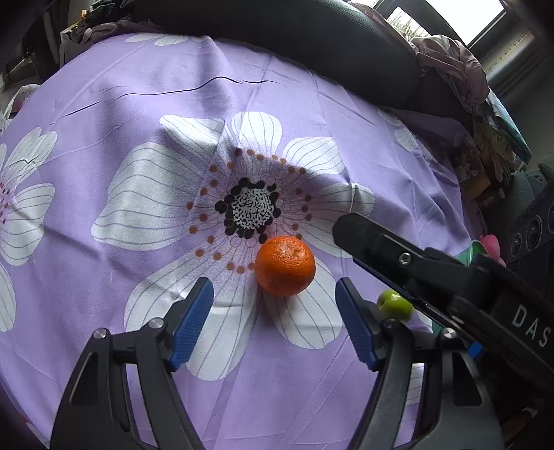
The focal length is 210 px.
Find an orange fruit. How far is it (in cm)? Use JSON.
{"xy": [285, 263], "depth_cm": 13.2}
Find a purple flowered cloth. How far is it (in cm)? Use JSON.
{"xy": [154, 163], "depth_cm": 13.2}
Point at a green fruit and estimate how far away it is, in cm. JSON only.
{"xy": [391, 303], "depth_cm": 16.4}
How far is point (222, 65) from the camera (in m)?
0.22
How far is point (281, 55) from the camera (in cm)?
34.3
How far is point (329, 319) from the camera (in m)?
0.16
